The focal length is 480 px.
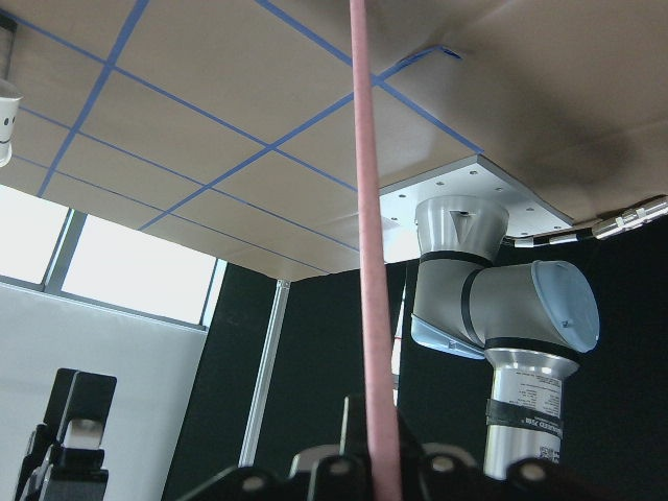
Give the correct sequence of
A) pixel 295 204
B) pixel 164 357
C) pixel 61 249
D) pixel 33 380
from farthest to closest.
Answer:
1. pixel 164 357
2. pixel 61 249
3. pixel 33 380
4. pixel 295 204

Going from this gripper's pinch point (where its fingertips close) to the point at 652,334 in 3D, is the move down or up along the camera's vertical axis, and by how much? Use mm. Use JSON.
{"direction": "down", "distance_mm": 129}

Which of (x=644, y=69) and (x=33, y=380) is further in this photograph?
(x=33, y=380)

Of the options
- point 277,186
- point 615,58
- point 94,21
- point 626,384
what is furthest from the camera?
point 626,384

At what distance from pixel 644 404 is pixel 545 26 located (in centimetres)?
92.0

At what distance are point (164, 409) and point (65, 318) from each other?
683 millimetres

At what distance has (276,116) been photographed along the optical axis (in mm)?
650

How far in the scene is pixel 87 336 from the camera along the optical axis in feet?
7.79

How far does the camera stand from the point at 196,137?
2.433 feet

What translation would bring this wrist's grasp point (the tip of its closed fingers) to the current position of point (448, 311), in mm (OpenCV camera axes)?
(148, 34, 548)

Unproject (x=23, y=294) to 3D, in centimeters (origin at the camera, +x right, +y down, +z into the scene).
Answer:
(-147.5, 22.2, 223.8)

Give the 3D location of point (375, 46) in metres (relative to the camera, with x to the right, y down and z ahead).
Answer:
(0.036, -0.206, 0.495)

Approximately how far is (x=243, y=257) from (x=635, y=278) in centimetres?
98.2

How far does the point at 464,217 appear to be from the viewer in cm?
74.9

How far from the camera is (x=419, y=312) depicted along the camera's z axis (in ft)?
2.46

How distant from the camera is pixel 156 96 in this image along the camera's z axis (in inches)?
25.69

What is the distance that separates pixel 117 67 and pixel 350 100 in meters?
0.30

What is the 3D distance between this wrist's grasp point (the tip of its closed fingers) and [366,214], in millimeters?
71

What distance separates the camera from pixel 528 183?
0.70m

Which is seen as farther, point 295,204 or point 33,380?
point 33,380

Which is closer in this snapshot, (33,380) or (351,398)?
(351,398)

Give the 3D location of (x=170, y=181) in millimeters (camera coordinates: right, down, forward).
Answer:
(-325, -127, 926)

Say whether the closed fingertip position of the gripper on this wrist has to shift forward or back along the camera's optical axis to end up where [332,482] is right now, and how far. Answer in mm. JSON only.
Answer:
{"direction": "back", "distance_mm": 53}

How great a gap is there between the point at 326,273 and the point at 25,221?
1.80 m

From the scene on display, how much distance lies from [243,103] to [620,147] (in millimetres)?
476

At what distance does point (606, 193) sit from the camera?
694 millimetres

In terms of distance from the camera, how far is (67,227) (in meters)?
2.45
